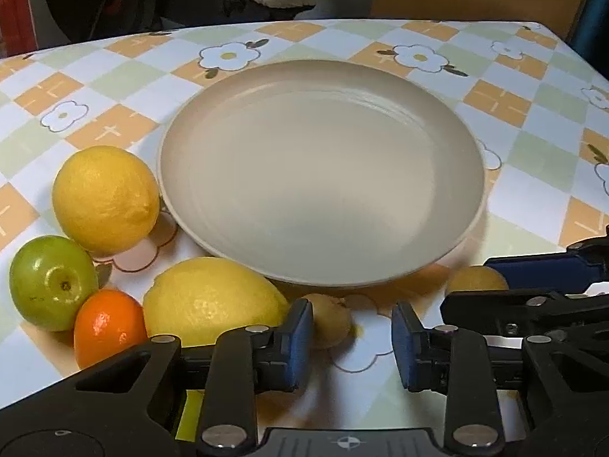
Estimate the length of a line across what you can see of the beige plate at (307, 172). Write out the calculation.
Real size ≈ 18.8 cm
Edges: (158, 161), (484, 184)
Size in pixels = √((484 - 158)² + (184 - 161)²) = 327 px
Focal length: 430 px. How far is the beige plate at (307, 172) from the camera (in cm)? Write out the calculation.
Depth = focal length · real size / size in pixels = 430 · 18.8 / 327 = 24.7 cm
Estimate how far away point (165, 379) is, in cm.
8.0
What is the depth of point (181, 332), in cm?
14.1
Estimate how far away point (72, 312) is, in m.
0.156
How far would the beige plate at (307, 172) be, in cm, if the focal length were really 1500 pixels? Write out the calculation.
Depth = focal length · real size / size in pixels = 1500 · 18.8 / 327 = 86.2 cm
